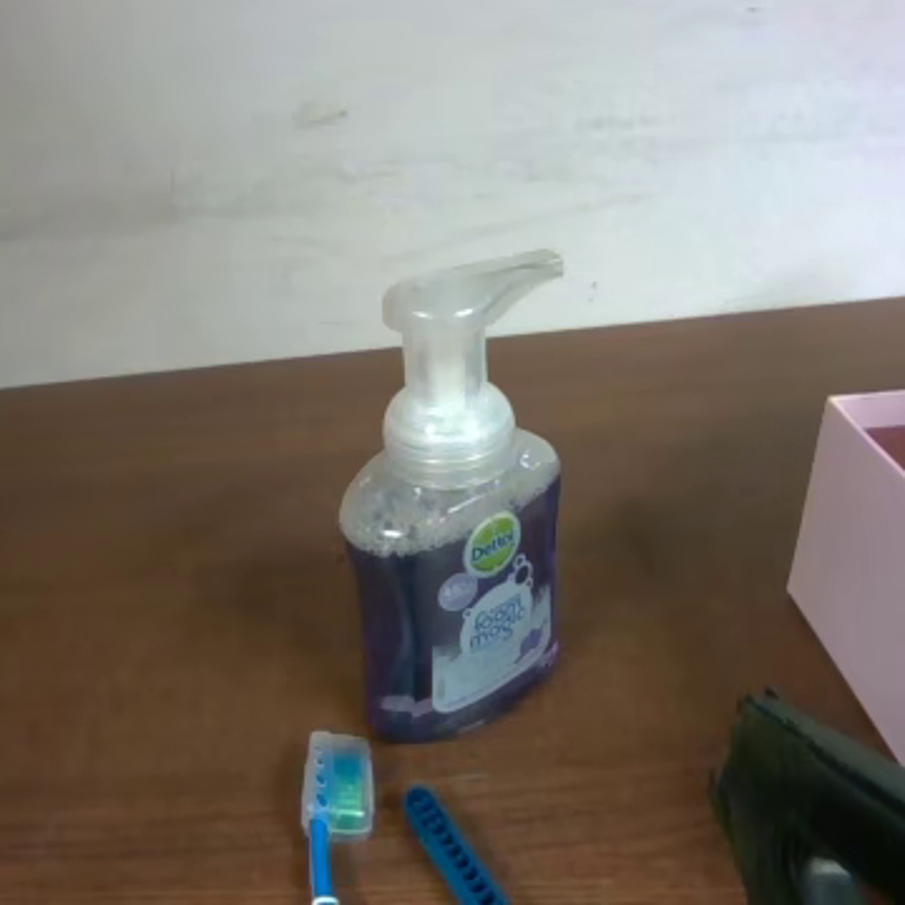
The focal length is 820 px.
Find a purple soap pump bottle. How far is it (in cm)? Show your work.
Pixel: (446, 516)
Edges: (345, 495), (556, 497)
Span in pixels = sqrt((556 - 345)^2 + (497 - 495)^2) = 211 px
True span: about 7.1 cm
Depth = focal length * true span / span in pixels = 820 * 7.1 / 211 = 27.6 cm
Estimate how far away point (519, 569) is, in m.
0.276
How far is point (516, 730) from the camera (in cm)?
30.3
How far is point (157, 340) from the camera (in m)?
0.636
